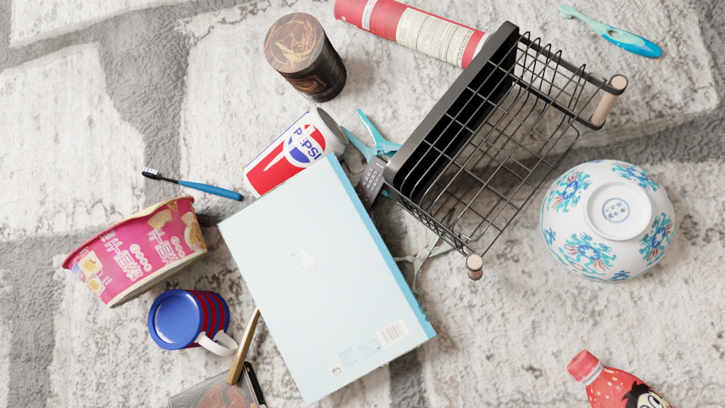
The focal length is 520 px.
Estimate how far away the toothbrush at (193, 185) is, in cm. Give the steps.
Edges: (142, 171), (243, 199)
True size across the view: about 15.1 cm
Size in pixels = sqrt((243 - 142)^2 + (199 - 171)^2) = 105 px
Depth = focal length * true size / size in pixels = 520 * 15.1 / 105 = 74.8 cm
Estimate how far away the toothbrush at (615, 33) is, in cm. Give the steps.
Edges: (559, 10), (660, 55)
True size across the view: about 13.7 cm
Size in pixels = sqrt((660 - 559)^2 + (55 - 10)^2) = 111 px
Depth = focal length * true size / size in pixels = 520 * 13.7 / 111 = 64.2 cm
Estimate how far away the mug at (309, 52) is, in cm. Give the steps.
Edges: (279, 18), (328, 101)
True size across the view: about 12.8 cm
Size in pixels = sqrt((328 - 279)^2 + (101 - 18)^2) = 96 px
Depth = focal length * true size / size in pixels = 520 * 12.8 / 96 = 69.3 cm
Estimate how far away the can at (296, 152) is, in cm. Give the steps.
Edges: (245, 181), (338, 125)
True size across the view: about 14.2 cm
Size in pixels = sqrt((338 - 245)^2 + (181 - 125)^2) = 109 px
Depth = focal length * true size / size in pixels = 520 * 14.2 / 109 = 67.7 cm
